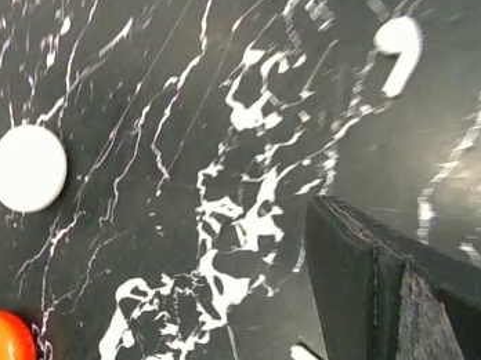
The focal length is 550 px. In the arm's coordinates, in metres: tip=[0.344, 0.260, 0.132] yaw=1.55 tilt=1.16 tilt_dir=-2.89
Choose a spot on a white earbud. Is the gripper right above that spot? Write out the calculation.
White earbud: at (400, 36)
Where the gripper would land: (283, 224)
Error right in the picture ≈ 0.057 m
Error up in the picture ≈ 0.078 m
Picture right, in the arm's axes = (cos(yaw), sin(yaw)) = (cos(1.55), sin(1.55)) = (0.021, 1.000)
Picture up, in the arm's axes = (-sin(yaw), cos(yaw)) = (-1.000, 0.021)
Move = error right × picture right + error up × picture up = 0.057 × (0.021, 1.000) + 0.078 × (-1.000, 0.021) = (-0.077, 0.059) m
Goal = tip + move = (0.344, 0.260) + (-0.077, 0.059) = (0.267, 0.319) m
Length of the move = √((-0.077)² + 0.059²) = 0.097 m
Lined up (within 0.02 m)? 0.097 ≥ 0.02, so no
